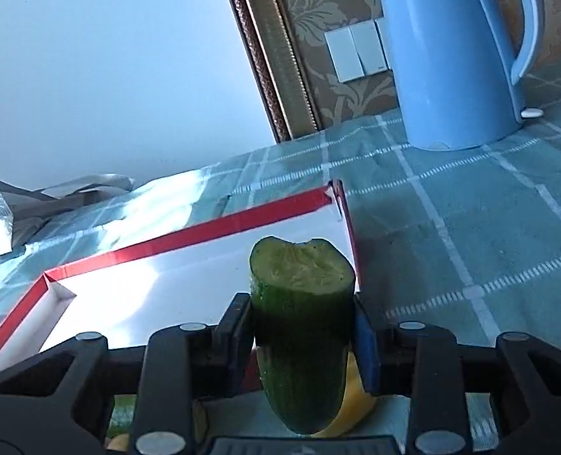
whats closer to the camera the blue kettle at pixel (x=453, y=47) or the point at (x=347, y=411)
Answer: The point at (x=347, y=411)
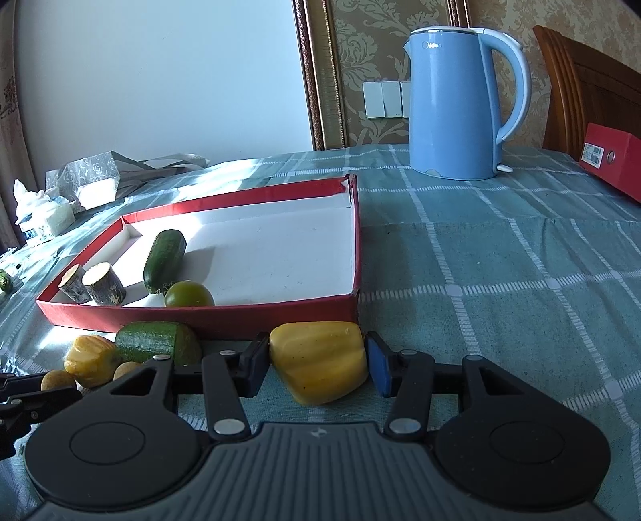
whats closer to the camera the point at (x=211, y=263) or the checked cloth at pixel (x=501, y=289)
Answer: The checked cloth at pixel (x=501, y=289)
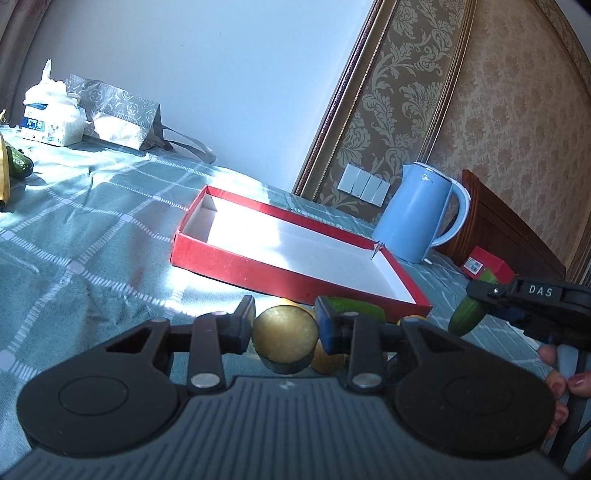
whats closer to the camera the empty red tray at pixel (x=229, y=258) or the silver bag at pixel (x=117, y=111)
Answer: The empty red tray
